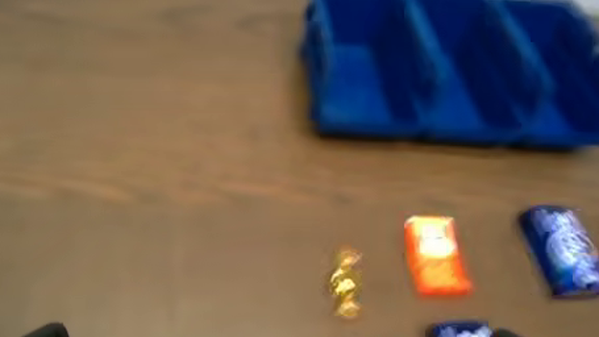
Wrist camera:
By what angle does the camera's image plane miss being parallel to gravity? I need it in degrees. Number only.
49

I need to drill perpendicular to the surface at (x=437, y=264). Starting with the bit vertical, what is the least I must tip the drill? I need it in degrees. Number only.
2

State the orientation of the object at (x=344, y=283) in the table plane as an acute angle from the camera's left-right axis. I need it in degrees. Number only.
84

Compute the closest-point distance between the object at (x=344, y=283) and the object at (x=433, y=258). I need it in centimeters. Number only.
3.9

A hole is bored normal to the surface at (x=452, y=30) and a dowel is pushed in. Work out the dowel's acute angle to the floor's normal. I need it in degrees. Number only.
84

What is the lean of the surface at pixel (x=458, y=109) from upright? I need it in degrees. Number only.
87

